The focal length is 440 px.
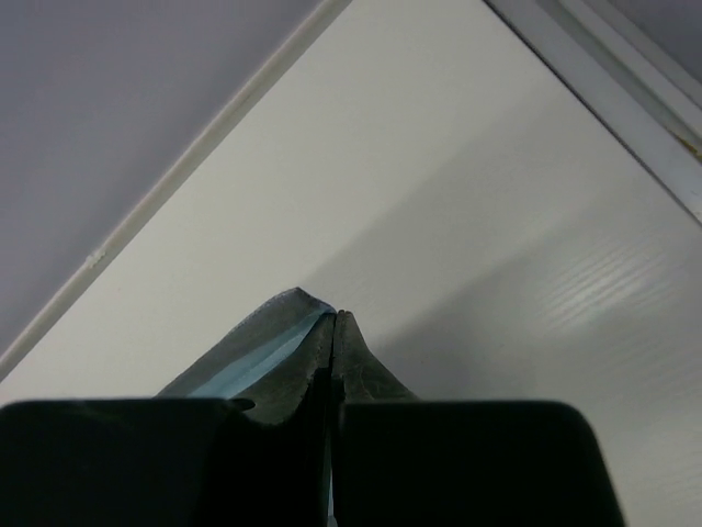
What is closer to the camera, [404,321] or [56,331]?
[404,321]

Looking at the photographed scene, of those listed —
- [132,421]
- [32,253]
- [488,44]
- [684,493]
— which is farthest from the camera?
[32,253]

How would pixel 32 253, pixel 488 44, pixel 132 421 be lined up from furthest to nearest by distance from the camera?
pixel 32 253 > pixel 488 44 > pixel 132 421

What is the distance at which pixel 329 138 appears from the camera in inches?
14.09

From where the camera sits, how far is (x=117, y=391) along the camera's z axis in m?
0.455

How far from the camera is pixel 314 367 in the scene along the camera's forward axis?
0.316 feet

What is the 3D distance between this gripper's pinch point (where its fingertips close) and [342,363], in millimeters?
52

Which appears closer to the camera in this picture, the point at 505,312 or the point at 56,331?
the point at 505,312

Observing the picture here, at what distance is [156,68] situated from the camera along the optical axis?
14.44 inches

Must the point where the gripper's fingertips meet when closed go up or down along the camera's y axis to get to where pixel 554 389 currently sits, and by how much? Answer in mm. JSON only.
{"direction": "down", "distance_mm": 53}

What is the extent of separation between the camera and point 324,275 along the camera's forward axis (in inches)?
13.50

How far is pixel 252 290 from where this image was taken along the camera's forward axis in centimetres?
37.8

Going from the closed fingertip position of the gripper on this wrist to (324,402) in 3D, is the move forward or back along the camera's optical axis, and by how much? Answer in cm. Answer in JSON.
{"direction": "back", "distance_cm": 6.9}

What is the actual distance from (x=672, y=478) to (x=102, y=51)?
468 millimetres

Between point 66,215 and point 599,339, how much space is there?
49.7 cm

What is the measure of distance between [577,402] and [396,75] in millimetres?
260

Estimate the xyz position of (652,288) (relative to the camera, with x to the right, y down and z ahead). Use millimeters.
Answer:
(164, 12, 235)

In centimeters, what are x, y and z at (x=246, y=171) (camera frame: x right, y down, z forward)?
(-9.9, -8.8, 40.0)

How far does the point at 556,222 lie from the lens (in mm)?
264

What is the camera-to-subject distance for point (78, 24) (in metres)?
0.312

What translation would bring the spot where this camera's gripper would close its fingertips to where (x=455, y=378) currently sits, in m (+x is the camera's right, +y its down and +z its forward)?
(0.072, 0.053, 0.133)

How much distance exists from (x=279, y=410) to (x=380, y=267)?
0.825ft

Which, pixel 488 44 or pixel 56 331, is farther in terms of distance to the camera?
pixel 56 331

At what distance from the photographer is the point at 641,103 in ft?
0.848

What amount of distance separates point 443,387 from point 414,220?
11.6cm

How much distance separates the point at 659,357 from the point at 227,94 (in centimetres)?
40.6

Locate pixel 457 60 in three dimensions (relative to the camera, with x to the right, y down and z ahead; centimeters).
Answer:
(7.5, -14.8, 31.0)
